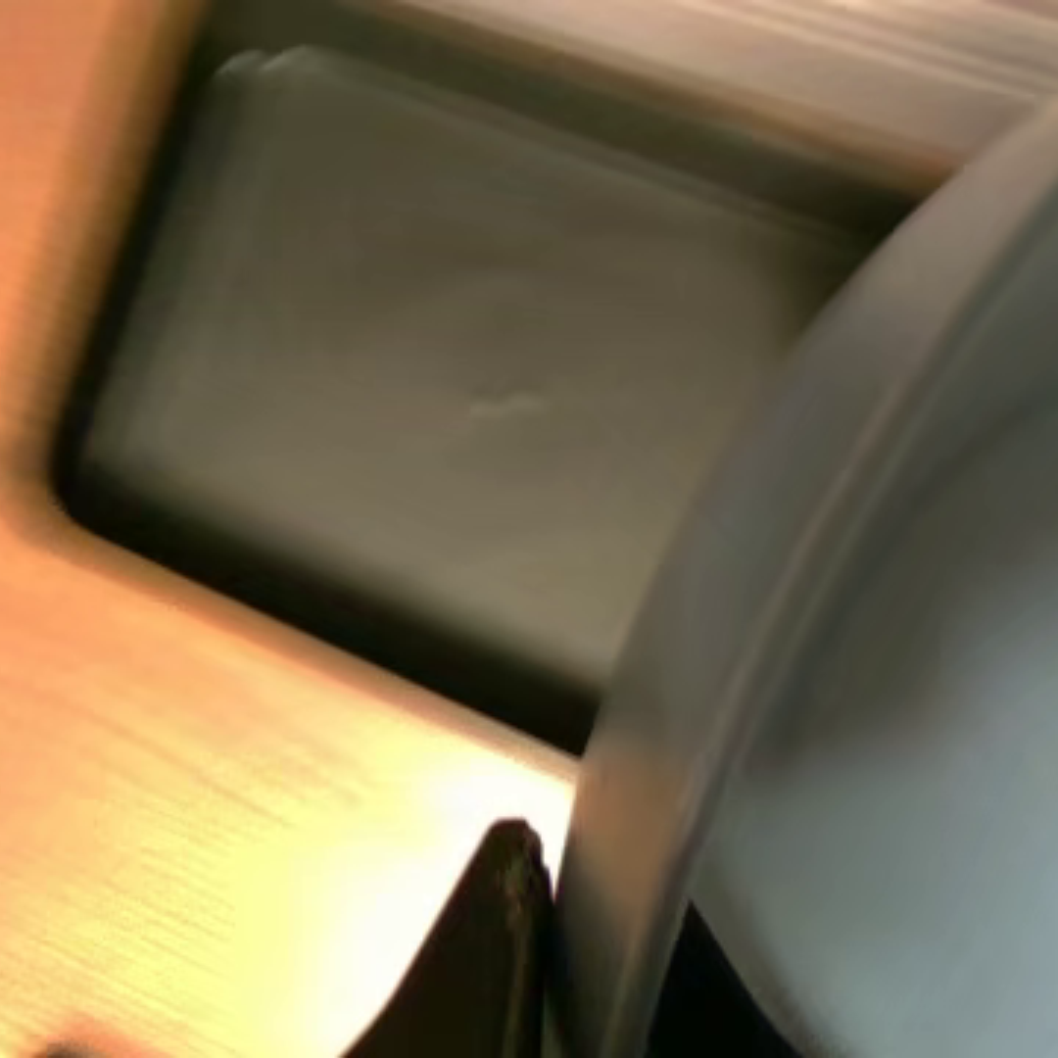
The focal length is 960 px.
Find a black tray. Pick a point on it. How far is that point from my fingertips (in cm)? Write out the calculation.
Where the fingertips would meet: pixel (562, 867), depth ≈ 9.5 cm
Black tray: pixel (448, 383), depth ≈ 31.8 cm
Ahead = object depth − fingertip depth = 31.8 − 9.5 = 22.3 cm
Right of the fingertips ≈ -4.0 cm
Down from the fingertips ≈ -8.2 cm
Total distance = √(ahead² + right² + down²) = √(22.3² + (-4.0)² + (-8.2)²) = 24.1 cm
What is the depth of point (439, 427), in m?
0.32
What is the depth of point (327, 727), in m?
0.33
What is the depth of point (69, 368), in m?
0.34
